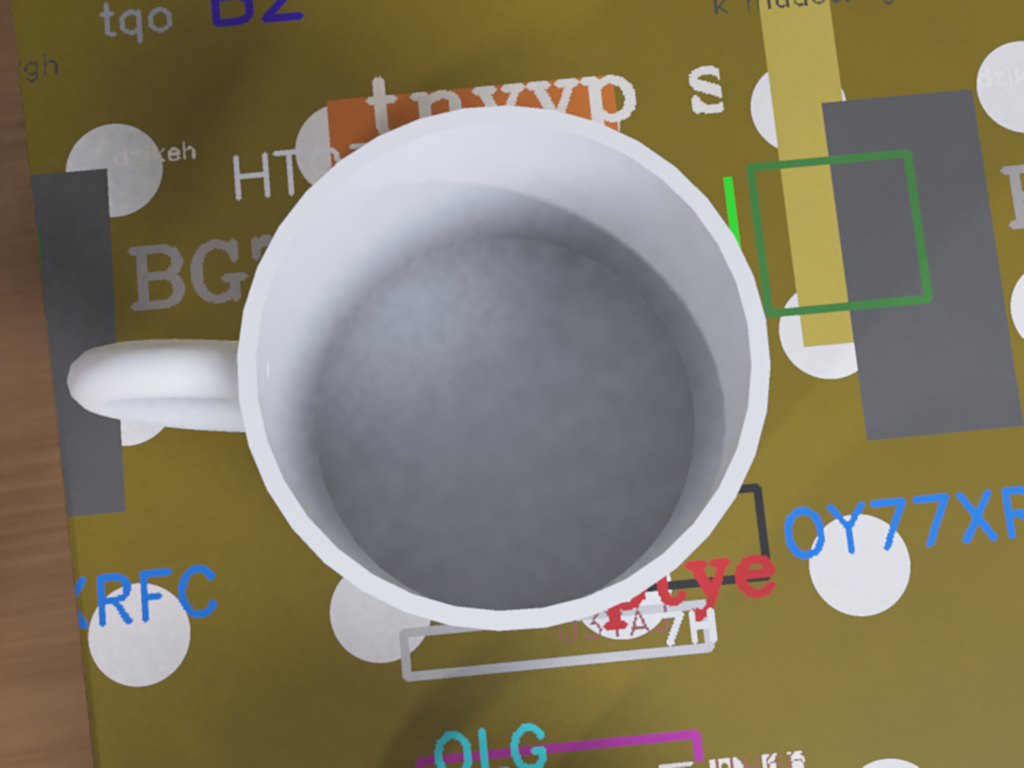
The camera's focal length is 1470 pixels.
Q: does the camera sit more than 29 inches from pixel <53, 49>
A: No
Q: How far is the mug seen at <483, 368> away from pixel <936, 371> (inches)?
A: Around 3.8 inches, point to point.
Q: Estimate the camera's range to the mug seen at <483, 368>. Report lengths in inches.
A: Looks like 12.3 inches.
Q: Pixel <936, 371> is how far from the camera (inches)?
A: Maybe 12.5 inches.
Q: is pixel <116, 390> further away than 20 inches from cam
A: No
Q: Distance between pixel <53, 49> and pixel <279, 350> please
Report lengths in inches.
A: My estimate is 4.5 inches.
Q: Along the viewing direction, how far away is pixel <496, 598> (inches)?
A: About 12.0 inches from the camera.
